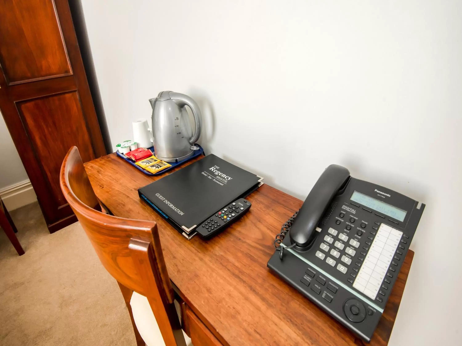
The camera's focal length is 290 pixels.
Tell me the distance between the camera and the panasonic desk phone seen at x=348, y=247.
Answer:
48.1cm.
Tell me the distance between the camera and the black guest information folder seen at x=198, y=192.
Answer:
66.7cm.
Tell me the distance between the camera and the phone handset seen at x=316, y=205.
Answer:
50.5cm.
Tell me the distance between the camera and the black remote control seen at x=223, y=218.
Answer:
60.0cm.
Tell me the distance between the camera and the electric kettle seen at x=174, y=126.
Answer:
77.3cm.
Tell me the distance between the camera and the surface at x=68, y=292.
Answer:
109.3cm.
